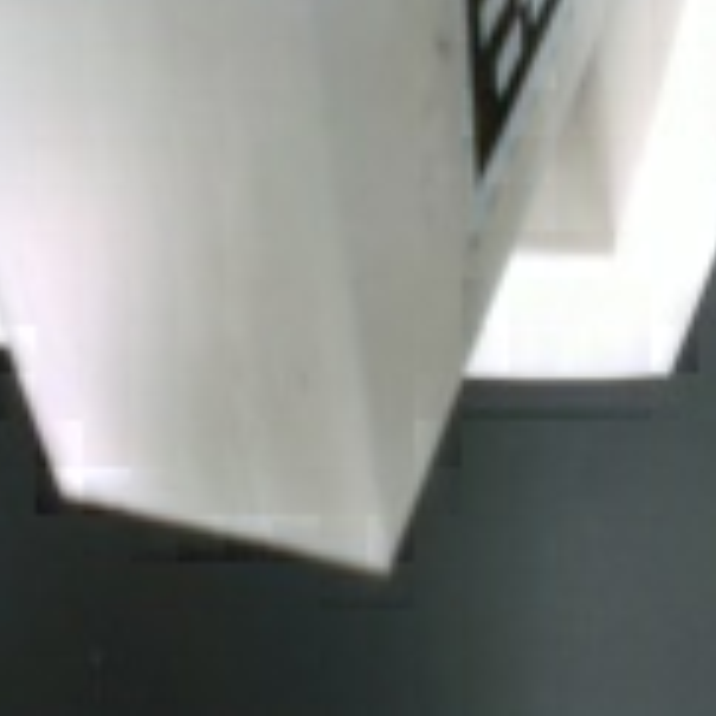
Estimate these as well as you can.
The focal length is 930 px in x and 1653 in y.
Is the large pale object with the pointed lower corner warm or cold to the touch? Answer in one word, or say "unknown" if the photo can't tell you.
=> Unknown
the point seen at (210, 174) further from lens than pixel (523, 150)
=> no
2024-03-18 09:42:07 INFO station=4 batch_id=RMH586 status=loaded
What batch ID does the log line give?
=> The batch ID in the log line is RMH586.
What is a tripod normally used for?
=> It is normally used to hold something such as a camera steady.
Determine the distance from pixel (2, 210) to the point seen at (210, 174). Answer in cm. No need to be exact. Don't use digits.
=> two centimetres
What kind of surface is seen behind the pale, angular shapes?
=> A plain dark grey surface
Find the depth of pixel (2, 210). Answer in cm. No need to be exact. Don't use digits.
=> eight centimetres
